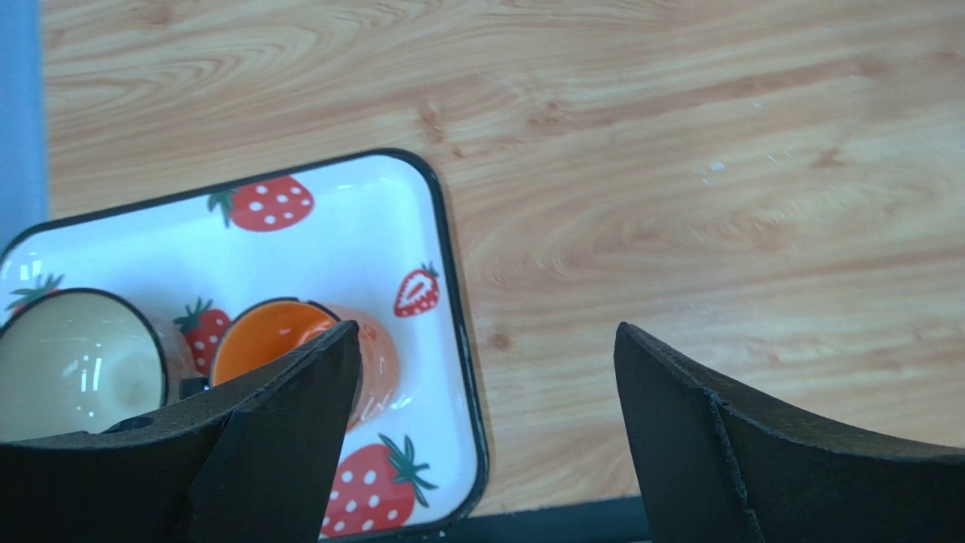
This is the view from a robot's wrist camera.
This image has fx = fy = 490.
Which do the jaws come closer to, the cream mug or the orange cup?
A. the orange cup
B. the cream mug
A.
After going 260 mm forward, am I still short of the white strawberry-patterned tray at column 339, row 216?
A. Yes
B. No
B.
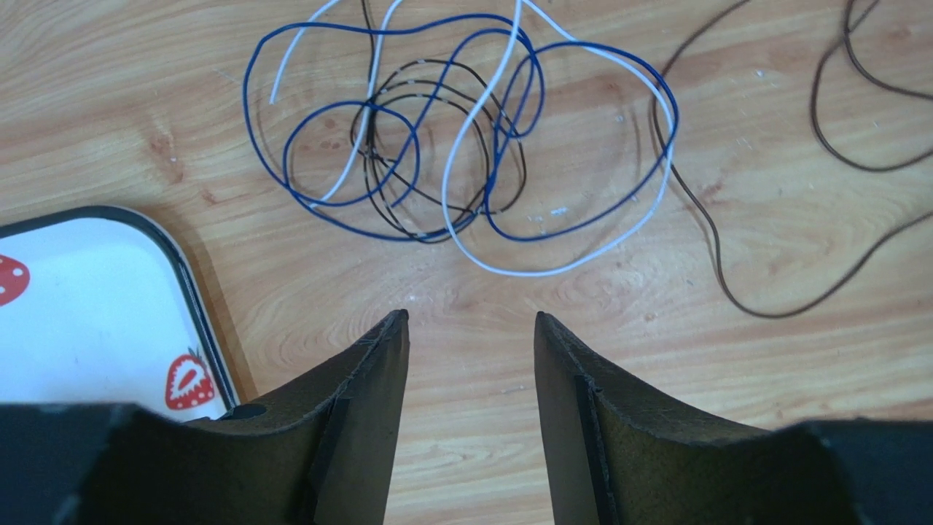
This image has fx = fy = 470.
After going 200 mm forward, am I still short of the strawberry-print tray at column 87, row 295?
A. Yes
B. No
B.
